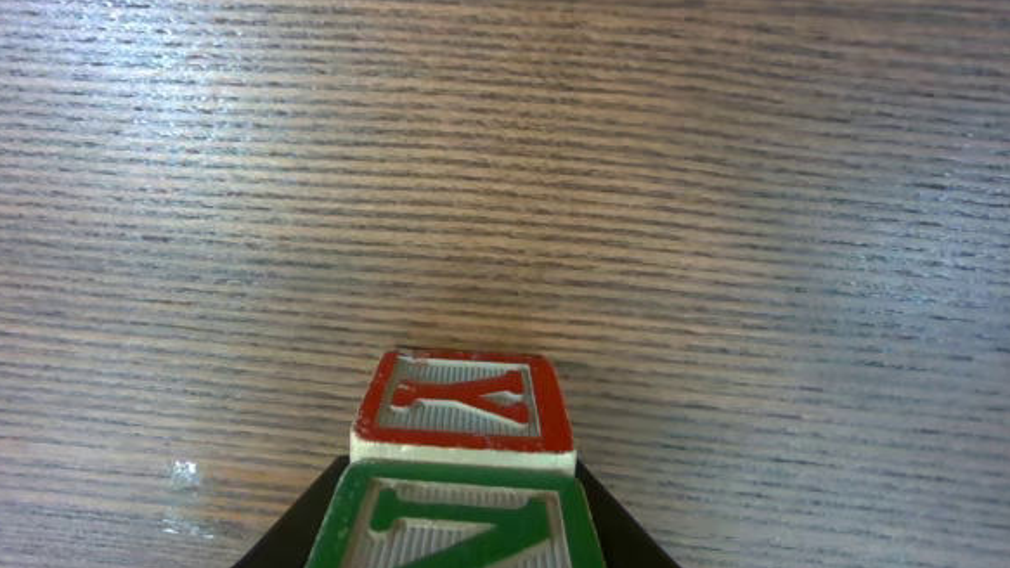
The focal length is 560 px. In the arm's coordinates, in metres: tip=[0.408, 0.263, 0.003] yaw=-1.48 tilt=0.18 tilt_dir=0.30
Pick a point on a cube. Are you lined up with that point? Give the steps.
Cube: at (459, 407)
Where the gripper would land: (459, 440)
Offset right in the image ≈ 0.001 m
Offset up in the image ≈ 0.019 m
Image right, in the arm's axes = (cos(yaw), sin(yaw)) = (cos(-1.48), sin(-1.48)) = (0.091, -0.996)
Image up, in the arm's axes = (-sin(yaw), cos(yaw)) = (0.996, 0.091)
Move = offset right × image right + offset up × image up = 0.001 × (0.091, -0.996) + 0.019 × (0.996, 0.091) = (0.019, 0.001) m
New position = tip + move = (0.408, 0.263) + (0.019, 0.001) = (0.427, 0.264) m
Length of the move = √(0.019² + 0.001²) = 0.019 m
Lined up (within 0.02 m)? 0.019 < 0.02, so yes
